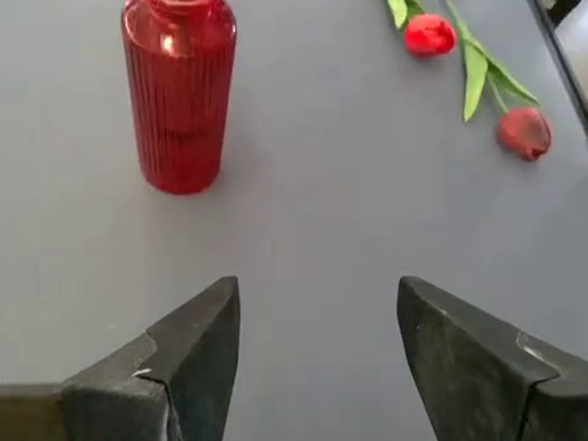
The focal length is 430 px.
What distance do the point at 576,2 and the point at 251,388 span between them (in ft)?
2.60

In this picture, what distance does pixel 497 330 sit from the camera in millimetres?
76

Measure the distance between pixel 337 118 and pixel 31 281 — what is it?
0.769 feet

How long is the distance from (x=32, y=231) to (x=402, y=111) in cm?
28.1

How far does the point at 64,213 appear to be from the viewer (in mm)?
252

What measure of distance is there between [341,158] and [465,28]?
8.33 inches

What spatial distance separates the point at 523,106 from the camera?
15.36 inches

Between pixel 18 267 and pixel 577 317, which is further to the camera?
pixel 577 317

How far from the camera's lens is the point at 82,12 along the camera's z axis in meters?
0.32

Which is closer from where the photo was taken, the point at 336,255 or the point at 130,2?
the point at 130,2

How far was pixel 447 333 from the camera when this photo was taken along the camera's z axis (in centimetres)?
8.0

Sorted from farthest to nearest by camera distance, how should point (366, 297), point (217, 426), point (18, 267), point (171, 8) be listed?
point (366, 297) > point (18, 267) > point (171, 8) > point (217, 426)

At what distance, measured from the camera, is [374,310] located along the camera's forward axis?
0.27 meters

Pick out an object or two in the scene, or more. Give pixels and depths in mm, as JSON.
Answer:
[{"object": "red vase", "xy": [179, 92], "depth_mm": 198}]

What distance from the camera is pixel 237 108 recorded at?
31.7 cm

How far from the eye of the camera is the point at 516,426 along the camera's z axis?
0.06 meters

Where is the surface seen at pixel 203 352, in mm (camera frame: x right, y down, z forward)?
(-15, 22, 72)

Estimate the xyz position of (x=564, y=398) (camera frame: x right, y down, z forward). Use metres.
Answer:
(0.033, 0.022, 0.053)
